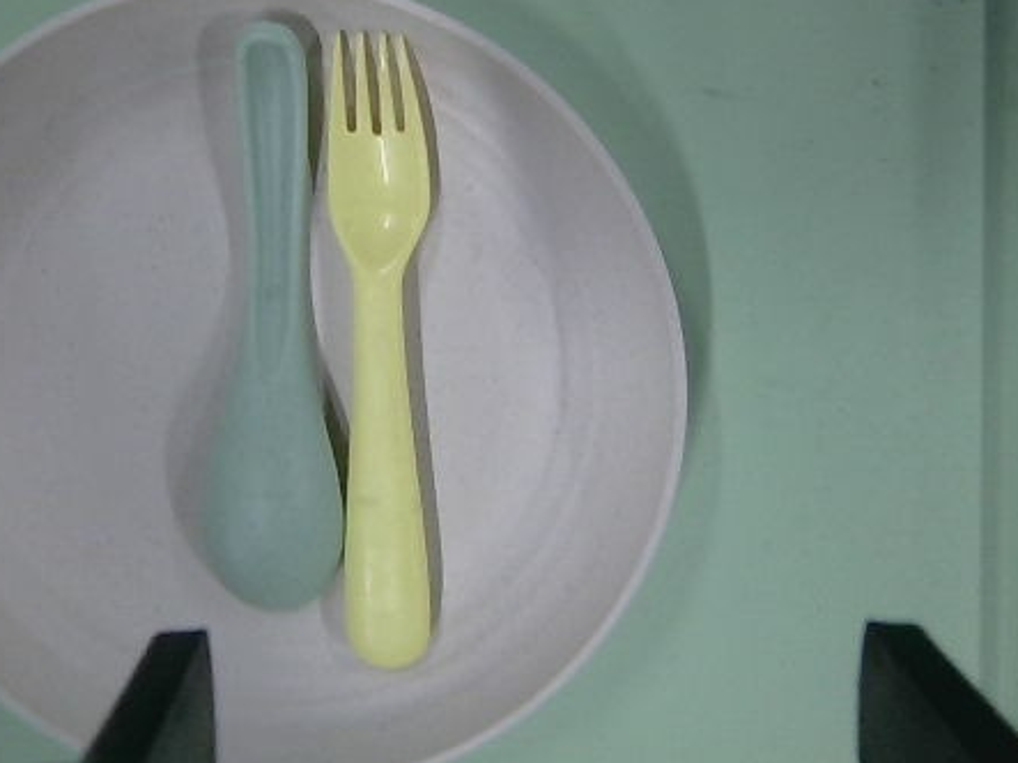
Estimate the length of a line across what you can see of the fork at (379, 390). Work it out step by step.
Actual span ≈ 16.0 cm
Endpoints: (379, 37), (379, 665)
Apparent span = 665 - 37 = 628 px
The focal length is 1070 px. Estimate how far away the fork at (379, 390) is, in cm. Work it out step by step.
Depth = focal length × actual span / apparent span = 1070 × 16.0 / 628 = 27.3 cm
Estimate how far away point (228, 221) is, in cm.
27.0
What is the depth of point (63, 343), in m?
0.273
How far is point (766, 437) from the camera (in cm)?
28.3
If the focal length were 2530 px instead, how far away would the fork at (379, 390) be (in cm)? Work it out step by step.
Depth = focal length × actual span / apparent span = 2530 × 16.0 / 628 = 64.5 cm
